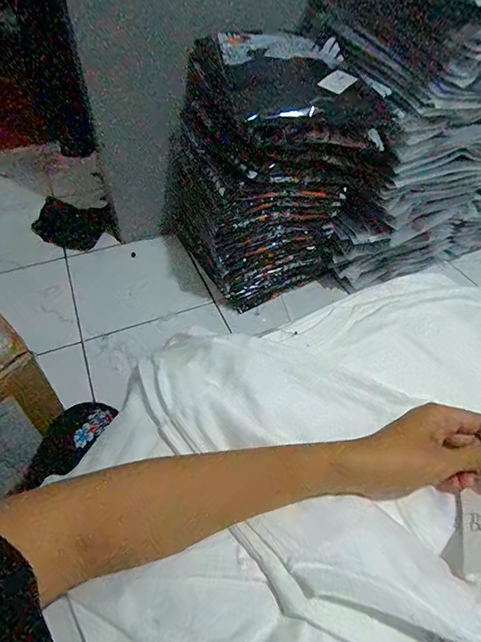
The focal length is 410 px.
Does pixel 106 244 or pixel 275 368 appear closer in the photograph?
pixel 275 368

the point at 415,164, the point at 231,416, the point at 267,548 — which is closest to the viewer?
the point at 267,548

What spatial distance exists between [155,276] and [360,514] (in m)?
0.770

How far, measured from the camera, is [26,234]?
1068 millimetres

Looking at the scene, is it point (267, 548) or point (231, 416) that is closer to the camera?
point (267, 548)

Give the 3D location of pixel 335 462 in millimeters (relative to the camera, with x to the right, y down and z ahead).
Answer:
(75, 111, 338)

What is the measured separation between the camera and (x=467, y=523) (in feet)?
1.099

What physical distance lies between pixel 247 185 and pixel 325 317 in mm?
351

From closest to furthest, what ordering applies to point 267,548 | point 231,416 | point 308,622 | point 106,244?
point 308,622 → point 267,548 → point 231,416 → point 106,244

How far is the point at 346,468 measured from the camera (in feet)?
1.108

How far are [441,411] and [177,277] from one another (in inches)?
27.55

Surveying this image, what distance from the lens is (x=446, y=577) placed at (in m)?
0.313

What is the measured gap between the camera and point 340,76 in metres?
0.652

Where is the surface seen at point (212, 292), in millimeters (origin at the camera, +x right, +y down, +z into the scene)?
(-63, -65, 919)

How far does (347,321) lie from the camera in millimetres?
462

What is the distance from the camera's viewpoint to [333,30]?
80.1 centimetres

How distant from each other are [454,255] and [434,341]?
669 millimetres

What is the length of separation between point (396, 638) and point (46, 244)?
1.102 metres

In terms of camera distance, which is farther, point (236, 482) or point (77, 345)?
point (77, 345)

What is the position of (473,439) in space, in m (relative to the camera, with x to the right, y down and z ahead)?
(0.194, 0.097, 0.357)

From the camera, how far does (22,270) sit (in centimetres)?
98.3

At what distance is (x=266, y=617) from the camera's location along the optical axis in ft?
0.983

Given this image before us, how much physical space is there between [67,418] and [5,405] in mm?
88
